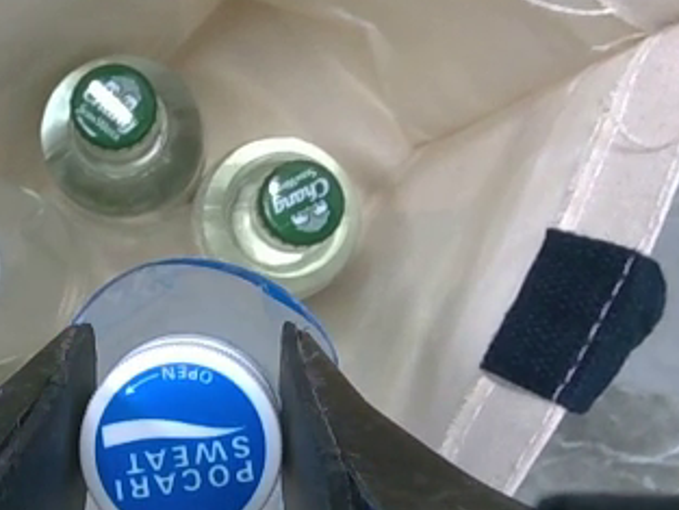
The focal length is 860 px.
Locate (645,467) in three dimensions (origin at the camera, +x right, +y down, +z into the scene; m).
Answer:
(0.157, 0.111, 0.471)

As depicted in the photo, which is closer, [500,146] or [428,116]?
[500,146]

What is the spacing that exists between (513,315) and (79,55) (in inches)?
7.94

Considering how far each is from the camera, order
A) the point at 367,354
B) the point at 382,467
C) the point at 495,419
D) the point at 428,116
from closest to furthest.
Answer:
the point at 382,467 → the point at 495,419 → the point at 367,354 → the point at 428,116

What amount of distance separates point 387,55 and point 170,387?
0.948 feet

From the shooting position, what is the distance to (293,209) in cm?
26.9

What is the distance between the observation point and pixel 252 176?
11.78 inches

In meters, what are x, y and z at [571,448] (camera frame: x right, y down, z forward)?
(0.118, 0.100, 0.463)

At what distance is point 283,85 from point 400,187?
8.8 centimetres

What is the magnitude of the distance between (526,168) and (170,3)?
17.0 cm

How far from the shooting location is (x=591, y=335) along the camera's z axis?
0.186 metres

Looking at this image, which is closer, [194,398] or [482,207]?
[194,398]

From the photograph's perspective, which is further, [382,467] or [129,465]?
[129,465]

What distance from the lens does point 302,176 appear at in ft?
0.886

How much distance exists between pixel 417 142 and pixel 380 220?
6.1cm

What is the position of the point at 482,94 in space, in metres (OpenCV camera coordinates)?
(0.052, -0.059, 0.323)

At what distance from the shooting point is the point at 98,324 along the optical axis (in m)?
0.146

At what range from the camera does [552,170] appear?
22.6cm

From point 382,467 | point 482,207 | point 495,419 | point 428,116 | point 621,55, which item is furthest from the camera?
point 428,116

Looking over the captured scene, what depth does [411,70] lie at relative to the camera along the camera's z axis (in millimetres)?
372

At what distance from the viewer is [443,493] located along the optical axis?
79mm

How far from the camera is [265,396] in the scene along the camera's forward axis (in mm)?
123

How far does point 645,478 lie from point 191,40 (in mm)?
325
